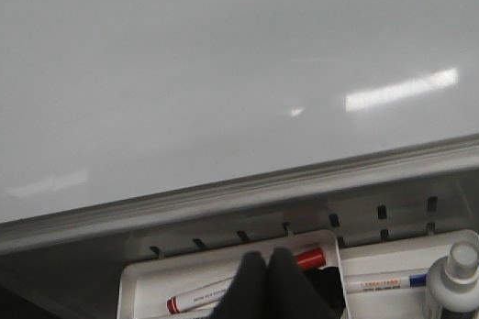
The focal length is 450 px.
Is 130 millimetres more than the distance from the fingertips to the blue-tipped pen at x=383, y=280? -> No
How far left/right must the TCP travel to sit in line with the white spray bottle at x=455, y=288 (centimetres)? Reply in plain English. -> To line the gripper up with the white spray bottle at x=455, y=288, it needs to move 12.2 centimetres right.
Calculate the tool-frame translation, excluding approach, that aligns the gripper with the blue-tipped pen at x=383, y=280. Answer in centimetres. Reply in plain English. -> Aligning the claw with the blue-tipped pen at x=383, y=280 in the gripper's own frame takes 9.9 centimetres right and 16.3 centimetres down.
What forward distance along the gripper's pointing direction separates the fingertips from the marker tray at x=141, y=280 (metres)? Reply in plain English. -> Depth-wise, along the approach, the marker tray at x=141, y=280 lies in front of the fingers by 0.254 metres.
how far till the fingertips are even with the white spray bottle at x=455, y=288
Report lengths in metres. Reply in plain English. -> Counting only the direction the gripper points, the white spray bottle at x=455, y=288 is ahead of the jaw tips by 0.150 metres.
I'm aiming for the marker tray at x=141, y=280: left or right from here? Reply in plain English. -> In the photo, the marker tray at x=141, y=280 is found to the left of the gripper.
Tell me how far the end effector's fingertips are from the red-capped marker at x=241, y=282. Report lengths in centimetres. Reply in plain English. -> The distance from the fingertips to the red-capped marker at x=241, y=282 is 2.6 centimetres.
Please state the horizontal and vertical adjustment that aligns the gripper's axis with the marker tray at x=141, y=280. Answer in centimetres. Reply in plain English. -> To line the gripper up with the marker tray at x=141, y=280 in its own frame, it should move 11.7 centimetres left and 17.8 centimetres down.
